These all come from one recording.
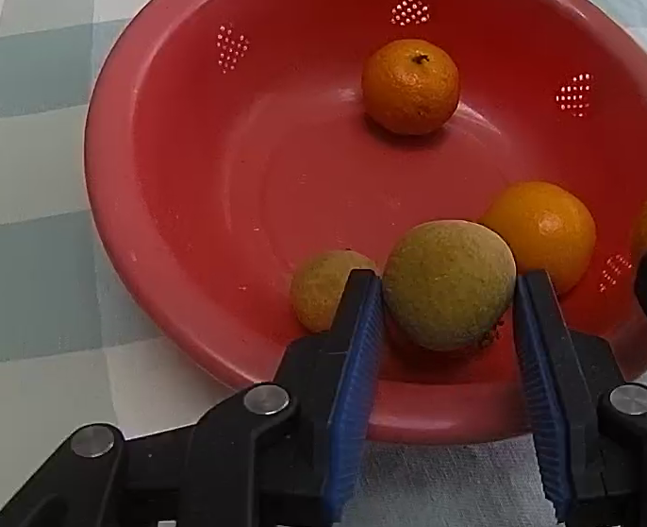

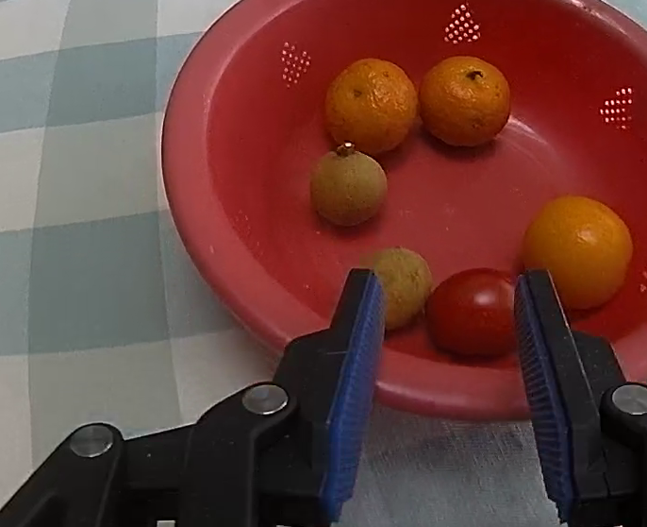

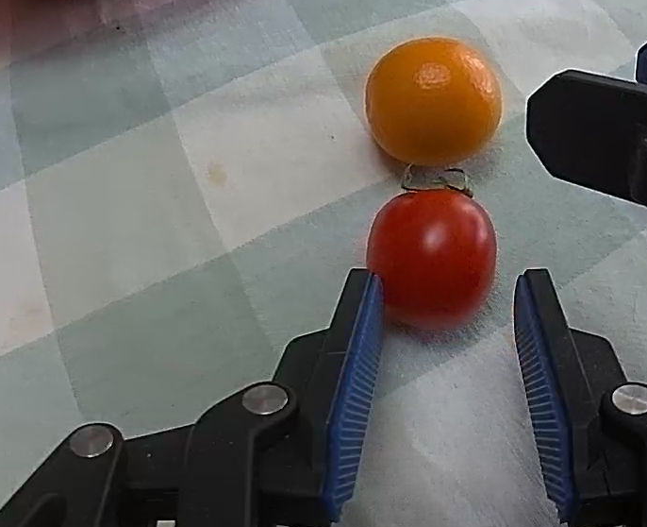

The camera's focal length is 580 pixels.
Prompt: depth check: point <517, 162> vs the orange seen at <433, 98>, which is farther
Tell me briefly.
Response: Point <517, 162> is the farther one.

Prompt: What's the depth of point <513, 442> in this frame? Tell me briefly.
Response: Close to 5.1 inches.

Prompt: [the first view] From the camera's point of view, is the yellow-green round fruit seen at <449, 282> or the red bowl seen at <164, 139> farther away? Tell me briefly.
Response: Farther: the red bowl

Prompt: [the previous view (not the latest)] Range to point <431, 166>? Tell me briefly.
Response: About 9.3 inches from the camera.

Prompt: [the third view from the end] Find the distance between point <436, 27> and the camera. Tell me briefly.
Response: Point <436, 27> sits about 8.9 inches away.

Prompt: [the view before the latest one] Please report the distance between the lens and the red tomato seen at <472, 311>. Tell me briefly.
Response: Somewhere near 6.8 inches.

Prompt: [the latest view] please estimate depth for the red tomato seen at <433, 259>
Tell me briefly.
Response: Close to 5.0 inches.

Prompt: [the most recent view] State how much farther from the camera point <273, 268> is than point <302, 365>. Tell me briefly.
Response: About 2.3 inches.

